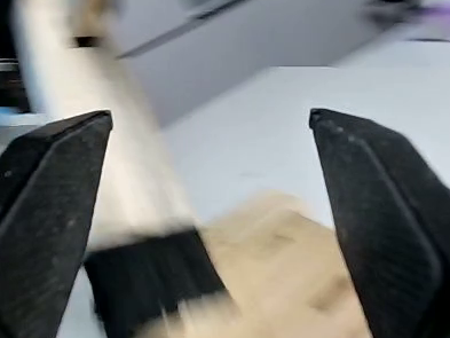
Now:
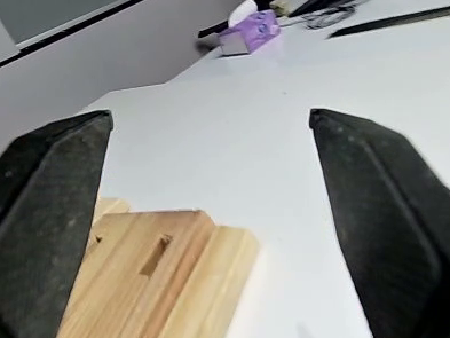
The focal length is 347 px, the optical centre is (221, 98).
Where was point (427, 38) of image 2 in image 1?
out of view
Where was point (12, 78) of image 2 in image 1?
[187, 43]
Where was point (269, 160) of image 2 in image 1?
out of view
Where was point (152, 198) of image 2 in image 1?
hidden
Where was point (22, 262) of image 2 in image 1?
on the gripper
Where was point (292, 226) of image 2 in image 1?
out of view
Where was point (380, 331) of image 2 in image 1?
on the gripper
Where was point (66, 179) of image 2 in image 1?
on the gripper
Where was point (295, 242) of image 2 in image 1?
out of view
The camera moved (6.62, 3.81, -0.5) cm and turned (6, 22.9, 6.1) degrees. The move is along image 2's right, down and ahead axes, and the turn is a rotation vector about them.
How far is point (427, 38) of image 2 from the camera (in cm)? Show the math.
Same point in image 1: out of view, so can't triangulate
Estimated depth ≈ 47.3 cm
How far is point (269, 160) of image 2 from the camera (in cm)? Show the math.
Same point in image 1: out of view, so can't triangulate
Estimated depth ≈ 37.0 cm
